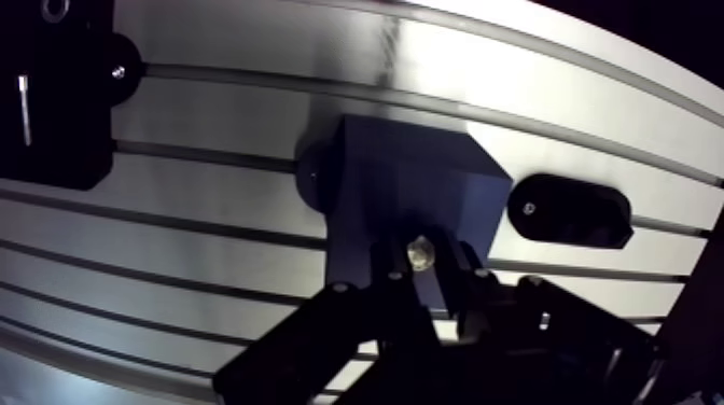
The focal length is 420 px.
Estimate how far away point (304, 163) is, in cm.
23.3
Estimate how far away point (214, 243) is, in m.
0.265
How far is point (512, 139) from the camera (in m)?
0.236
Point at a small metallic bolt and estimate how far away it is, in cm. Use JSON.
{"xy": [426, 256], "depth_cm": 17.2}
